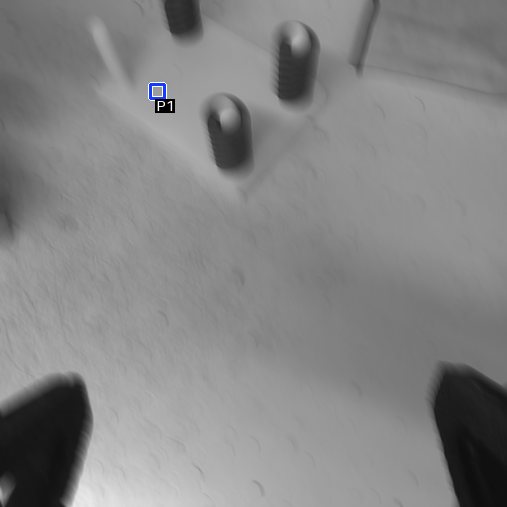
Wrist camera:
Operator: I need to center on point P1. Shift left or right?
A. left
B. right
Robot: A.
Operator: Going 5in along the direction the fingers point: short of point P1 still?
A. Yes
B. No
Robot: A.
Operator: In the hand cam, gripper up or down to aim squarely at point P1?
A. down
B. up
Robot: B.
